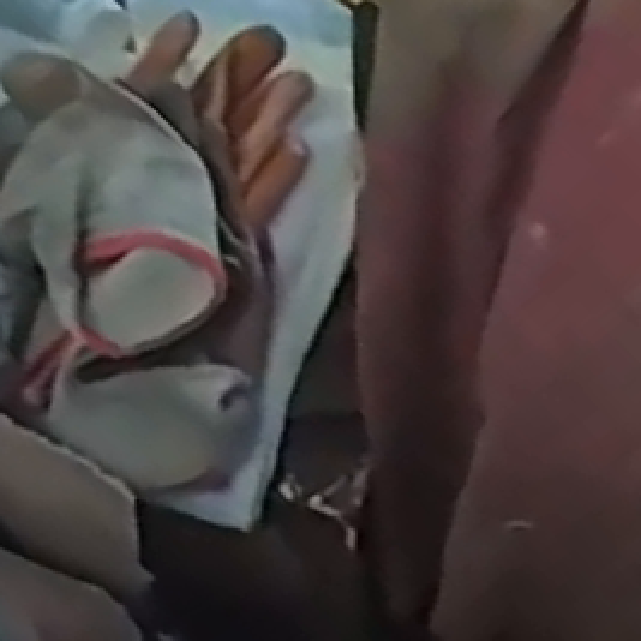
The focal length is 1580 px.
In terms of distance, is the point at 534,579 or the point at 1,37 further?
the point at 1,37

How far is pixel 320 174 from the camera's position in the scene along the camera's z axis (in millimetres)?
661

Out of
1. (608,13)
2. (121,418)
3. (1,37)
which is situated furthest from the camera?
(1,37)

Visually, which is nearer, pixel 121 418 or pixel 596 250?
pixel 596 250

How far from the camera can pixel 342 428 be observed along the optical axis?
0.61 m

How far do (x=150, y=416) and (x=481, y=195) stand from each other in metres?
0.15

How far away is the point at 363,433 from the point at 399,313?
0.06 metres

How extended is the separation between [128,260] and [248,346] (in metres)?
0.06

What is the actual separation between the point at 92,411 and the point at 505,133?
19.1 cm

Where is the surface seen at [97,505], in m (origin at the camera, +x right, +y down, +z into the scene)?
(-0.077, 0.063, 0.542)

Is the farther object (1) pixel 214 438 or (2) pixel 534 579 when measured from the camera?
(1) pixel 214 438

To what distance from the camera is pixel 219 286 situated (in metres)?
0.59

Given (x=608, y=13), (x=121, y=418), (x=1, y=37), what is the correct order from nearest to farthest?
(x=608, y=13) < (x=121, y=418) < (x=1, y=37)

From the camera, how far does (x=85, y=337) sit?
1.937 feet

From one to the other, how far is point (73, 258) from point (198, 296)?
0.05 metres

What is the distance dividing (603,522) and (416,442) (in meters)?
0.09

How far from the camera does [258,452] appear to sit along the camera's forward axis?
1.999 ft

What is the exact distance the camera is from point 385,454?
23.80 inches

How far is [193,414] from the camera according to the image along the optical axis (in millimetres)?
589

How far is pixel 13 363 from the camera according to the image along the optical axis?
2.013 ft

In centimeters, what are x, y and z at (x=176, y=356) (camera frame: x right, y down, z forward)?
(-5.5, 1.4, 59.9)

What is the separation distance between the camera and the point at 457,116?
0.53m

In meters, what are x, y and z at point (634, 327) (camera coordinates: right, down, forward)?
(0.100, 0.002, 0.503)
